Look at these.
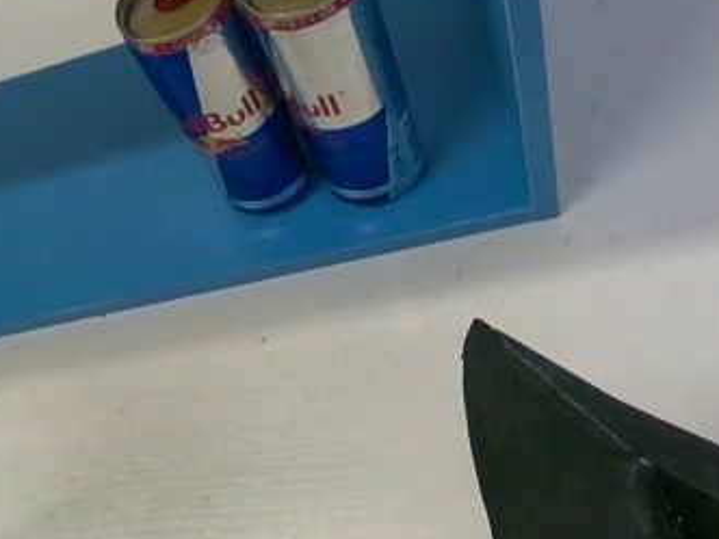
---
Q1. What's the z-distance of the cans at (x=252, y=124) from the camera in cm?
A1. 38.9 centimetres

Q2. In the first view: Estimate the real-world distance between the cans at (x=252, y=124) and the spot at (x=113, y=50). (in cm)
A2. 21.6 centimetres

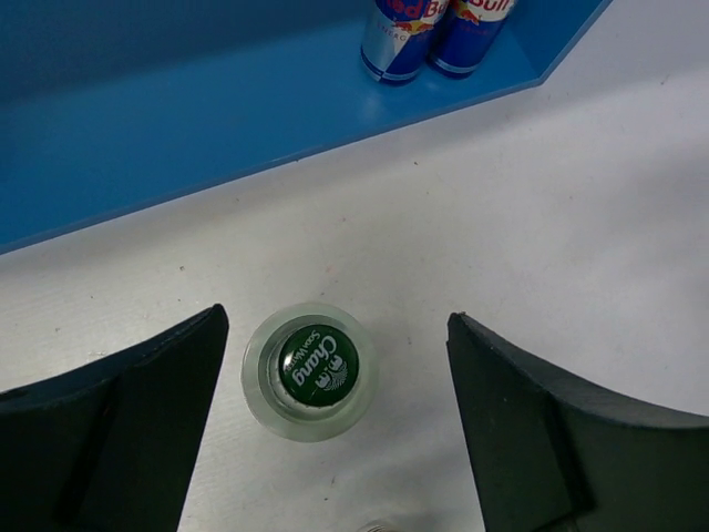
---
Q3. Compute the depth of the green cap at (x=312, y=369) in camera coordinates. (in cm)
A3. 14.1 centimetres

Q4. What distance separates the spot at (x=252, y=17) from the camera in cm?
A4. 36.0 centimetres

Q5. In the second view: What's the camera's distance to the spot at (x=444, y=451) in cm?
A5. 30.3 centimetres

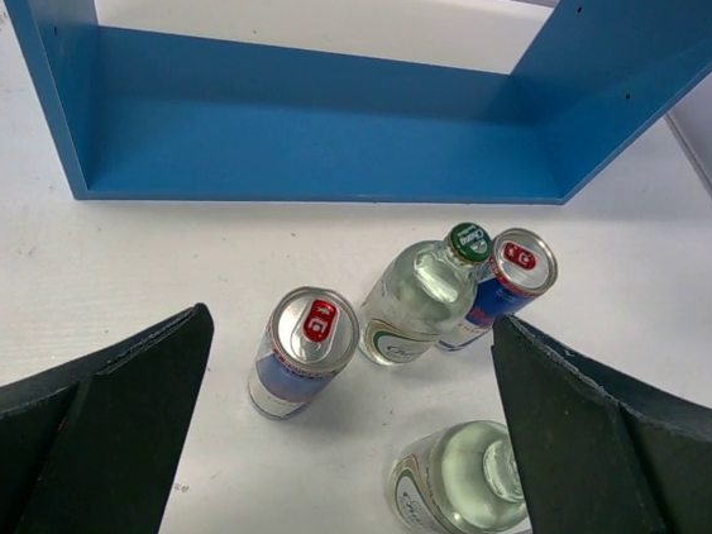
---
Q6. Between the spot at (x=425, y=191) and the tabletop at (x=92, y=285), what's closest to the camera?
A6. the tabletop at (x=92, y=285)

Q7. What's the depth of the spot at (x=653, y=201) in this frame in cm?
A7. 63.1 centimetres

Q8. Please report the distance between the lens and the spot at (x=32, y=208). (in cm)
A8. 40.0 centimetres

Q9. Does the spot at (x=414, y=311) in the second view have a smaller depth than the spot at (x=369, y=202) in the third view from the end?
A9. yep

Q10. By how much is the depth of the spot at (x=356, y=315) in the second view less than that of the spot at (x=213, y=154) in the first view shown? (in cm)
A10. 8.5 centimetres

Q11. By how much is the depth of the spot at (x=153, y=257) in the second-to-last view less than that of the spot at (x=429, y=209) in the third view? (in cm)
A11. 21.1 centimetres

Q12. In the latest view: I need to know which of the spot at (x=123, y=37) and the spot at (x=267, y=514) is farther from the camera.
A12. the spot at (x=123, y=37)

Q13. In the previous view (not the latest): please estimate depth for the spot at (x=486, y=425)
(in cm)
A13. 10.5 centimetres

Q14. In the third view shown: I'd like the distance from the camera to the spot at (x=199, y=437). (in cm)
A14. 35.7 centimetres

